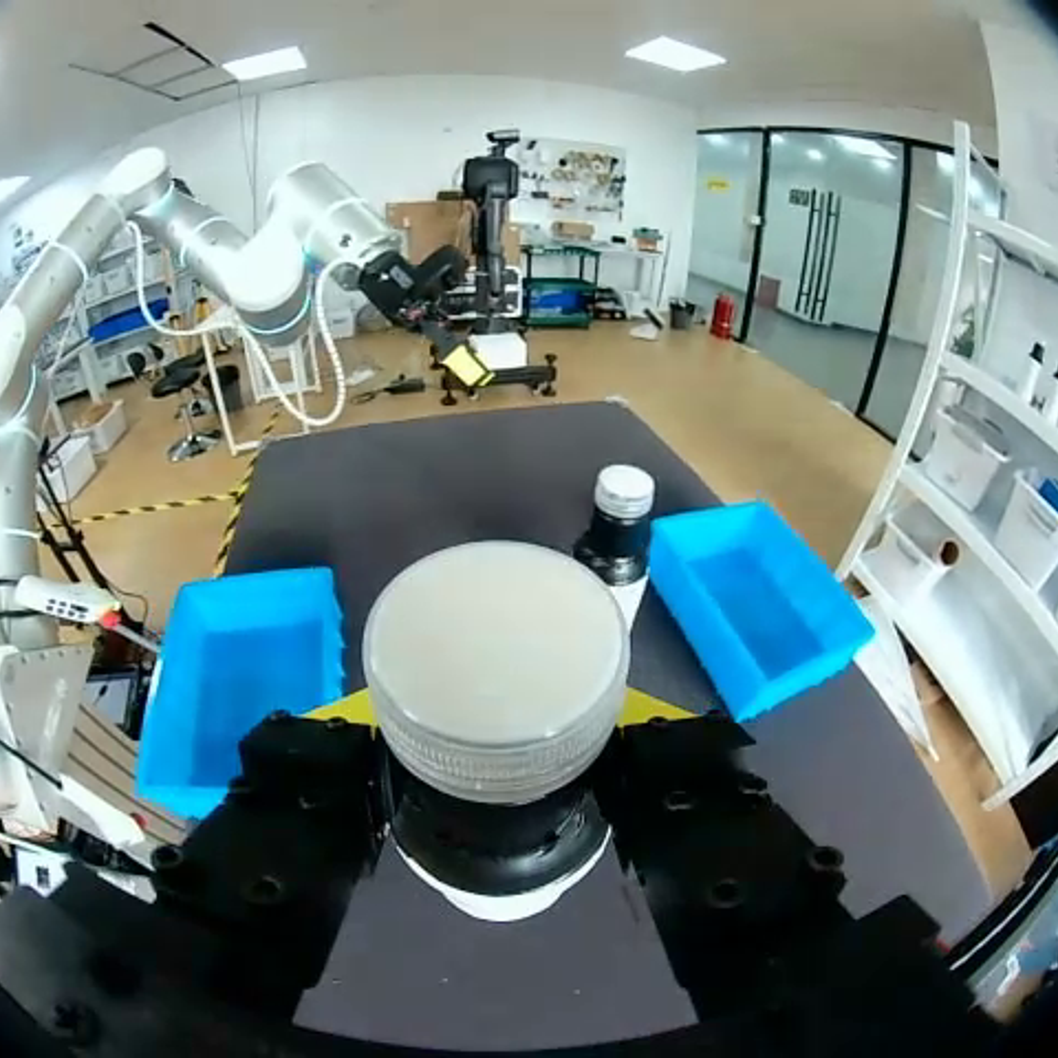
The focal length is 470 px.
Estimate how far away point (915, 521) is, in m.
1.32
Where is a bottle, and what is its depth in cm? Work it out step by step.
Position in the image: (616, 541)
Edge pixels: (576, 543), (647, 549)
Size in pixels = sqrt((647 - 576)^2 + (549 - 543)^2) = 71 px
Real size ≈ 5.4 cm
Depth = focal length * real size / size in pixels = 470 * 5.4 / 71 = 35.7 cm
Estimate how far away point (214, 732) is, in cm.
32.2
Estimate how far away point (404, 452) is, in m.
0.71
